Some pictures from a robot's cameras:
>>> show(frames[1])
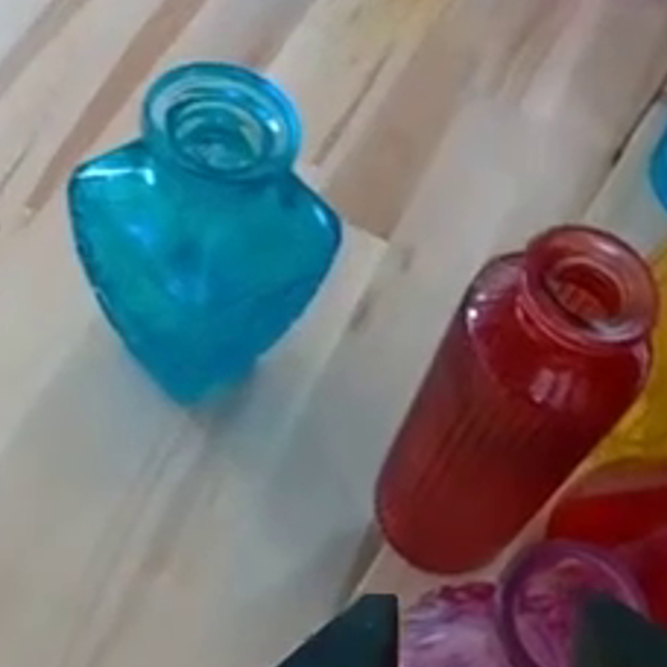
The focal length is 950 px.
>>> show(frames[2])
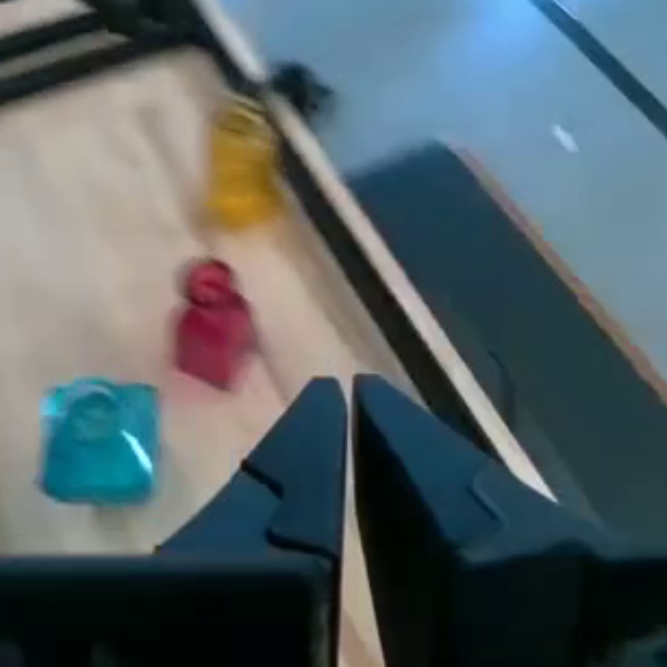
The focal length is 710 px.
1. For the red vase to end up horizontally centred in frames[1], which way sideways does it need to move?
left
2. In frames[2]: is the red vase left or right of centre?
left
